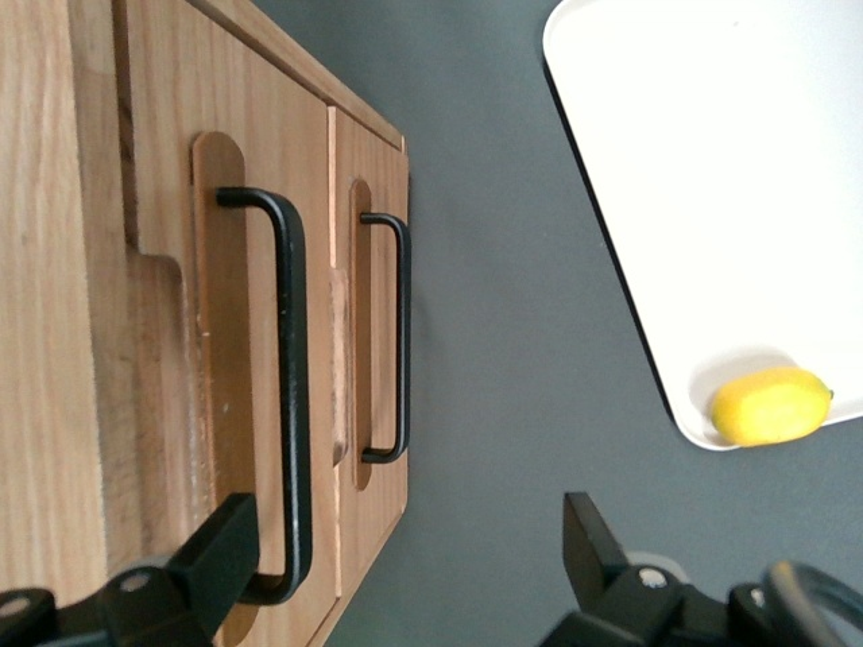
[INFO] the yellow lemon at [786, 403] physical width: 2.1 in
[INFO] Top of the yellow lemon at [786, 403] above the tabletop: 1.9 in
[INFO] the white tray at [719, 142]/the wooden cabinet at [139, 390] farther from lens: the white tray
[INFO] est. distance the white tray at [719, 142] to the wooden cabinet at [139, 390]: 16.8 in
